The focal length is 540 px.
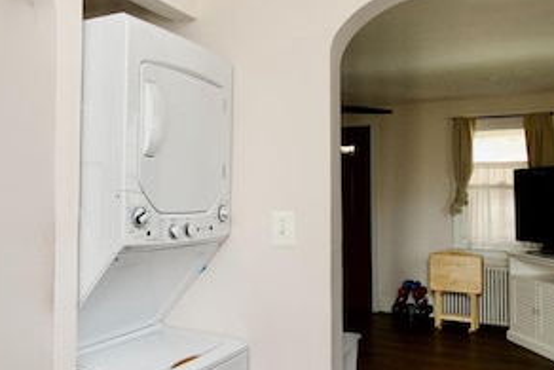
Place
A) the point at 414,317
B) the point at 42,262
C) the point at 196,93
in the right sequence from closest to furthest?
the point at 42,262
the point at 196,93
the point at 414,317

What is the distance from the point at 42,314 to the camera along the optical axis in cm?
152

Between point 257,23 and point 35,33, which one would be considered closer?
point 35,33

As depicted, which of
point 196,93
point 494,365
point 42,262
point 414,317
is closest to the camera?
point 42,262

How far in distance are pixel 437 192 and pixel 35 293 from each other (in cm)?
559

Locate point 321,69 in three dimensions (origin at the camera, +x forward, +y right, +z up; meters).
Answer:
(1.98, 0.15, 0.42)

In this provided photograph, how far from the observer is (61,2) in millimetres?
1499

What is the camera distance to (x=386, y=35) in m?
3.67

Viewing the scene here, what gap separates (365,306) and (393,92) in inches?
101

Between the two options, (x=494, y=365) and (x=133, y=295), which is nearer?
(x=133, y=295)

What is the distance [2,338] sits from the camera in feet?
5.28

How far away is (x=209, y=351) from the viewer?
194 cm

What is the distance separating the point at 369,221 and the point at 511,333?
73.4 inches

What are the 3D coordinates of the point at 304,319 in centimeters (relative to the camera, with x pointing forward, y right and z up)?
(199, 9, -48)

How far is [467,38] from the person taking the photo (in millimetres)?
3873

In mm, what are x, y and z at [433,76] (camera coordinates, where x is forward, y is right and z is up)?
(5077, 1395, 998)

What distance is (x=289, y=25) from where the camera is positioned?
2026 mm

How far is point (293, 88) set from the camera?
2.02 metres

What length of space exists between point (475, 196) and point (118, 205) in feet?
18.0

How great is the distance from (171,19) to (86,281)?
1.16 m

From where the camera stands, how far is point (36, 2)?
59.4 inches

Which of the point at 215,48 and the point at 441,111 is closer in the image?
the point at 215,48

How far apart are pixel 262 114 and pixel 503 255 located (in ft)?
16.3
